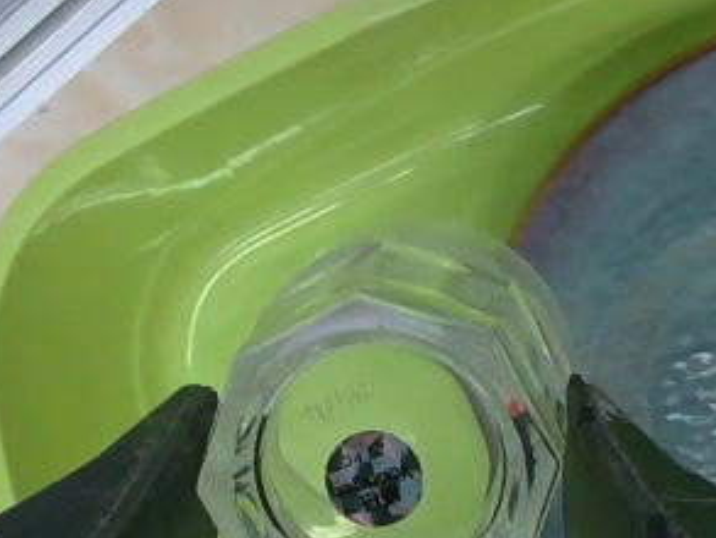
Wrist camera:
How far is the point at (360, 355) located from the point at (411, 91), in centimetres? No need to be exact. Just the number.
15
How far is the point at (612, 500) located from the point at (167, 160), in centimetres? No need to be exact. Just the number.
17
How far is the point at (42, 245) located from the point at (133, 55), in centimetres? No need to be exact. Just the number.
10
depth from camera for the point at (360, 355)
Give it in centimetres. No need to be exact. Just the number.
13
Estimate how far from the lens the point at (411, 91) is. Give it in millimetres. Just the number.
266
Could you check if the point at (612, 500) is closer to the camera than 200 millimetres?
yes
